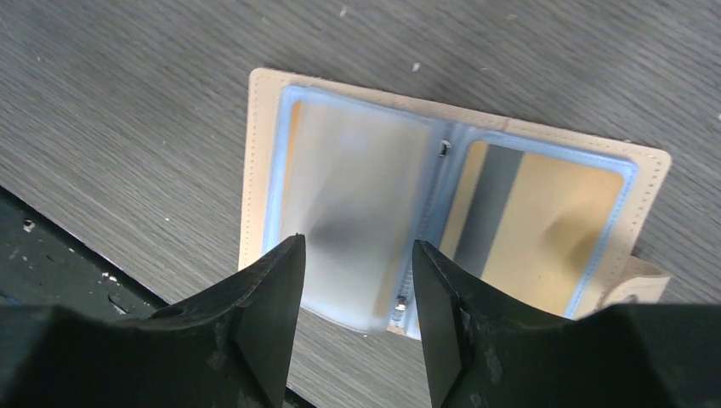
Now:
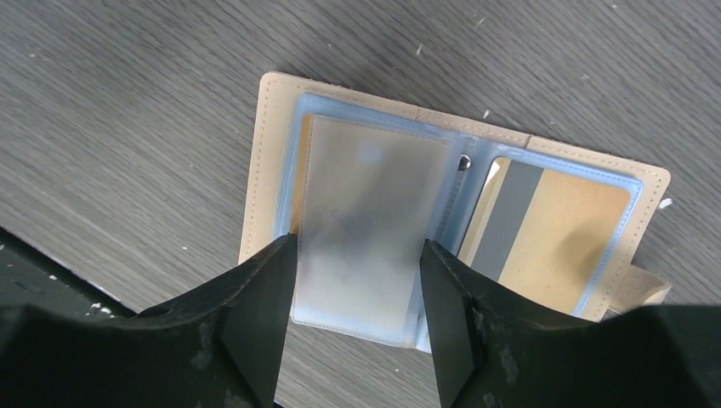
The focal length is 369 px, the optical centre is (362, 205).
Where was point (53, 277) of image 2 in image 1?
[71, 250]
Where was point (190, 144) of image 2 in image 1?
[161, 123]
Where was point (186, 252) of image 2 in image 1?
[169, 222]
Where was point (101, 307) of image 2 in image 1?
[109, 276]
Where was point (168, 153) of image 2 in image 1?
[145, 133]
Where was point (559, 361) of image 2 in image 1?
on the gripper
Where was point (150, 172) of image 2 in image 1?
[133, 151]
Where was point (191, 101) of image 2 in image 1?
[158, 84]
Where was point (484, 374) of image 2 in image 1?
on the gripper
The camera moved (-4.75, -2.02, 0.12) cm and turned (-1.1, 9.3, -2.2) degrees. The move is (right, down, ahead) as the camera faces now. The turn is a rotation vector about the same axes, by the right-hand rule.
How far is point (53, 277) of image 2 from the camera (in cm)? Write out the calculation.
In image 1: (71, 250)
Lens distortion: small
With the camera's turn undone = (71, 250) rotated by (1.1, -9.3, 2.2) degrees = (-42, 235)
Disparity in x = -42 - 53 = -95 px
Pixels from centre = -42 - 362 = -404 px
Depth = (focal length * move right - pixels from centre * move ahead) / disparity = (369 * (-4.75) - (-404) * 0.12) / (-95) = (-1752.75 - (-48.48)) / (-95) = -1704.27 / (-95) = 17.9 cm
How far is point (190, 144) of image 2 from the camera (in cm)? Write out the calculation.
In image 1: (161, 123)
Lens distortion: small
With the camera's turn undone = (161, 123) rotated by (1.1, -9.3, 2.2) degrees = (78, 96)
Disparity in x = 78 - 190 = -112 px
Pixels from centre = 78 - 362 = -284 px
Depth = (focal length * move right - pixels from centre * move ahead) / disparity = (369 * (-4.75) - (-284) * 0.12) / (-112) = (-1752.75 - (-34.08)) / (-112) = -1718.67 / (-112) = 15.3 cm
